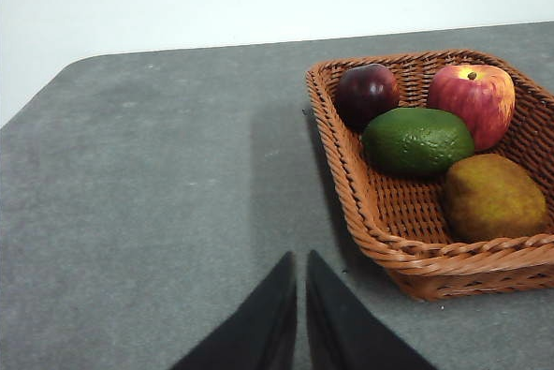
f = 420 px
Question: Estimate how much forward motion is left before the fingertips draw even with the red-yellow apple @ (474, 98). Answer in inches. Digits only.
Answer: 8.9

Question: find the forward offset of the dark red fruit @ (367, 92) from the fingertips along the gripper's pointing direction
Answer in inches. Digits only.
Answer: 10.7

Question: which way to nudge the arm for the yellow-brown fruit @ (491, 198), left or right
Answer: right

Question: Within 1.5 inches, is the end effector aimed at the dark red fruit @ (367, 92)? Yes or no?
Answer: no

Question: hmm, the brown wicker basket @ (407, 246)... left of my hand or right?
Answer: right

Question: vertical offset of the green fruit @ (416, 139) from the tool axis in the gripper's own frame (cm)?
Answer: down: 2.3

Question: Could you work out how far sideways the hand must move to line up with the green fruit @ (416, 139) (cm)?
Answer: right: 8.3

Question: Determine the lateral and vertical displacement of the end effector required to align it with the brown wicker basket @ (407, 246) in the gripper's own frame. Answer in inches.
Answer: right: 2.0, down: 1.6

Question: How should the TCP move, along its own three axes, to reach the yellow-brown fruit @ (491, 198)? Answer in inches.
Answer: right: 4.4, down: 1.5, forward: 4.9

